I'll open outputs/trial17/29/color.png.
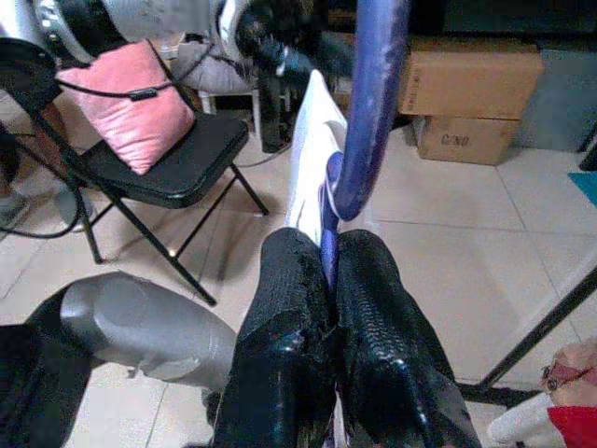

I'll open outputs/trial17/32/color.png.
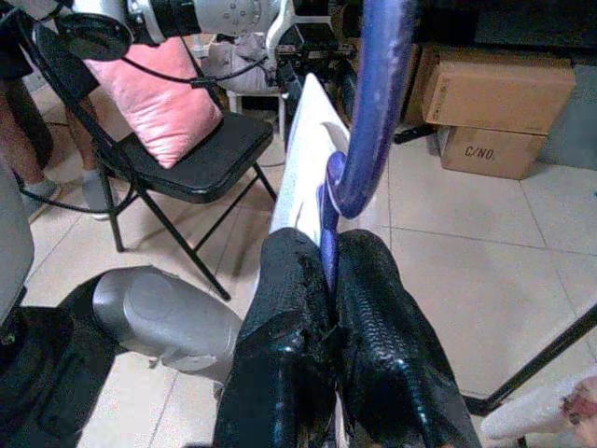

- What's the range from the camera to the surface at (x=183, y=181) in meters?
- 0.893 m
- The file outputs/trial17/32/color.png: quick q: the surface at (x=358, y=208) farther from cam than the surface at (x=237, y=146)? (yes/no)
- No
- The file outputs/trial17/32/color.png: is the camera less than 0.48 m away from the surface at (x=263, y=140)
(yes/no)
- No
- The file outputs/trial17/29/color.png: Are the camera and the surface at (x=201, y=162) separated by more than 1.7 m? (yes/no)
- No
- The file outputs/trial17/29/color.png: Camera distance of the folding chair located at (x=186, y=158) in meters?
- 0.917 m
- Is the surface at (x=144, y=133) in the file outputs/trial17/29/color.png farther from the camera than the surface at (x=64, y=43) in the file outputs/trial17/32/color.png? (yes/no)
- Yes
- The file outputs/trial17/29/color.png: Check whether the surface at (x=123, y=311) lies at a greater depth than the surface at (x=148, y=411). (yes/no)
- No
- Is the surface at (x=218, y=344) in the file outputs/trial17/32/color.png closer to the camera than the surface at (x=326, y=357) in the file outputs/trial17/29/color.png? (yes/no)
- No
